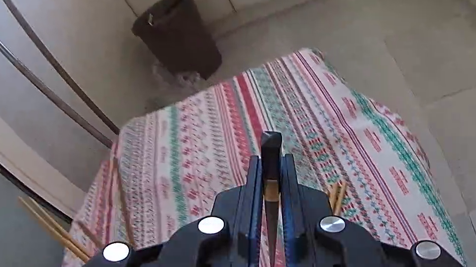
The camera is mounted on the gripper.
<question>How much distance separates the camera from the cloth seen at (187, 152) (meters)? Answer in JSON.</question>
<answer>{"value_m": 0.484}</answer>
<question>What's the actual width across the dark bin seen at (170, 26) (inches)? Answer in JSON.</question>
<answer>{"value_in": 8.3}</answer>
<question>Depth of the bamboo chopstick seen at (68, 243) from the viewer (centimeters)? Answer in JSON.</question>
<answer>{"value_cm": 25.2}</answer>
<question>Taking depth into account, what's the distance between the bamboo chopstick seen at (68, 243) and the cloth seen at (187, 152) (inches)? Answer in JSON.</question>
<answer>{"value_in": 10.1}</answer>
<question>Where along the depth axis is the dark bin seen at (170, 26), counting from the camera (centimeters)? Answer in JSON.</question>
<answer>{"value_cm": 94.3}</answer>
